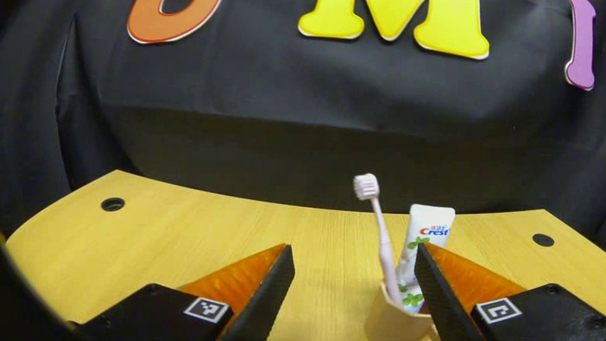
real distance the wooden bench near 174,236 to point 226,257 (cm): 10.5
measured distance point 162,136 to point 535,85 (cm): 78.9
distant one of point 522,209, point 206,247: point 522,209
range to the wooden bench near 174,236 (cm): 36.5
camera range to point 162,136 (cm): 49.2
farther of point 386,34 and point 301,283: point 386,34
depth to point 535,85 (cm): 30.7
